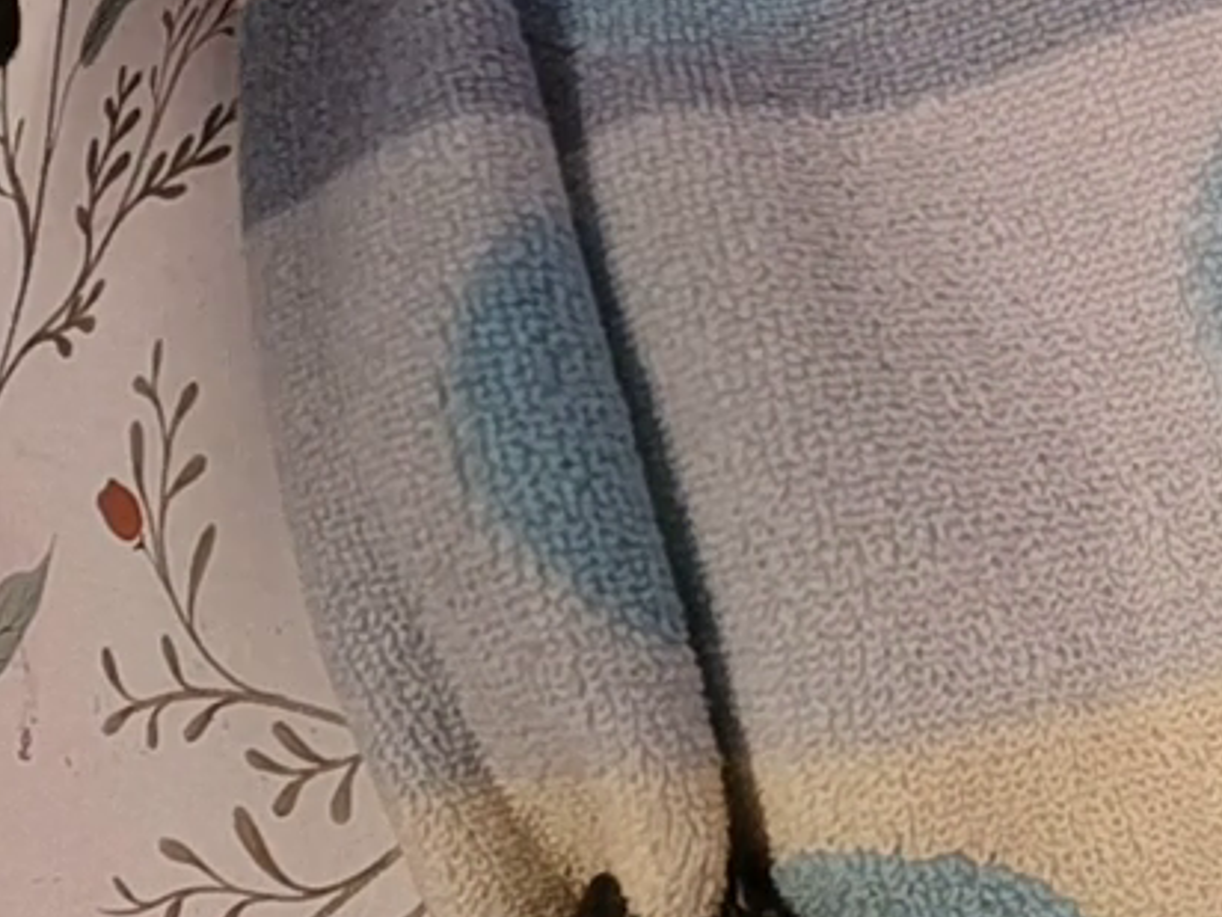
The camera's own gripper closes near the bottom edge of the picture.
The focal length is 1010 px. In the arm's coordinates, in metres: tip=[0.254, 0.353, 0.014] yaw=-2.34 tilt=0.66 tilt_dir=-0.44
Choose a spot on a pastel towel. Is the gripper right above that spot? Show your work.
Pastel towel: pixel (932, 310)
Where the gripper would land: (676, 908)
Error right in the picture: about 0.027 m
Error up in the picture: about 0.058 m
Picture right, in the arm's axes = (cos(yaw), sin(yaw)) = (cos(-2.34), sin(-2.34)) = (-0.696, -0.718)
Picture up, in the arm's axes = (-sin(yaw), cos(yaw)) = (0.718, -0.696)
Move = error right * picture right + error up * picture up = 0.027 * (-0.696, -0.718) + 0.058 * (0.718, -0.696) = (0.023, -0.060) m
New position = tip + move = (0.254, 0.353) + (0.023, -0.060) = (0.277, 0.293) m
Length of the move = sqrt(0.023^2 + (-0.060)^2) = 0.064 m
Lined up (within 0.02 m)? 0.064 >= 0.02, so no
